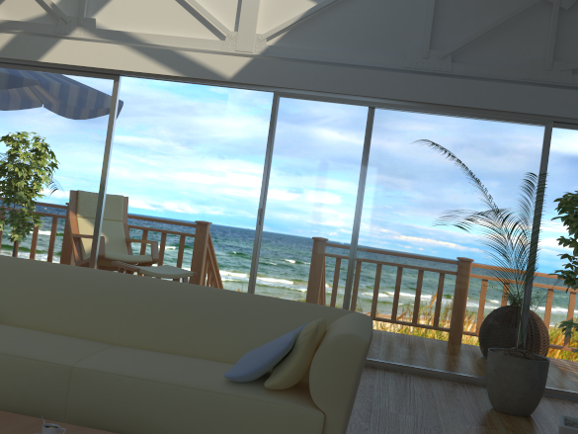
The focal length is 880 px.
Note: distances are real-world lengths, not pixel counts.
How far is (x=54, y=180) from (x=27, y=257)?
0.67 meters

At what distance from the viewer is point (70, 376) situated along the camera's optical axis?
3.71 meters

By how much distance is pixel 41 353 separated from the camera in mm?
3780

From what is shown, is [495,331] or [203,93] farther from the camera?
[203,93]

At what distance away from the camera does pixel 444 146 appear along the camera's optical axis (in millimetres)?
6608

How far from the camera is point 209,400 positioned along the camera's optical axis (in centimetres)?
362

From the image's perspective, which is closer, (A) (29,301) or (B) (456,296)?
(A) (29,301)

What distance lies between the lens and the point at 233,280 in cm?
1345

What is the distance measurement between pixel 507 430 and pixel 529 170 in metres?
2.11

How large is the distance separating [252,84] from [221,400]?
359 cm

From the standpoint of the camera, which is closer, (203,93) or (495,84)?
(495,84)

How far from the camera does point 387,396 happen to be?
223 inches

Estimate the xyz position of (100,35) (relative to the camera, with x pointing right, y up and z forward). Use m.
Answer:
(-1.52, 1.46, 6.91)

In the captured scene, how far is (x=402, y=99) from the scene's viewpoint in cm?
657

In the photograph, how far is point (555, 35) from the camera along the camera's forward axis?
648 cm

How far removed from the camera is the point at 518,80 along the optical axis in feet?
21.3

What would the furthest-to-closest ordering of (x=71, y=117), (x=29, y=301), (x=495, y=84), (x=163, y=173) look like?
(x=163, y=173) → (x=71, y=117) → (x=495, y=84) → (x=29, y=301)

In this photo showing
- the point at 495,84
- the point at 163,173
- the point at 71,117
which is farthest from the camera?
the point at 163,173

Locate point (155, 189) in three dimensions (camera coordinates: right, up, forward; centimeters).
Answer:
(-205, 42, 1333)

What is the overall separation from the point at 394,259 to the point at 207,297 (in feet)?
8.38

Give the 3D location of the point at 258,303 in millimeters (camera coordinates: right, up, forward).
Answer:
(-154, -430, 4371)

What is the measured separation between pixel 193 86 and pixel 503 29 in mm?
7451

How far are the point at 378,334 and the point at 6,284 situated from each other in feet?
10.2
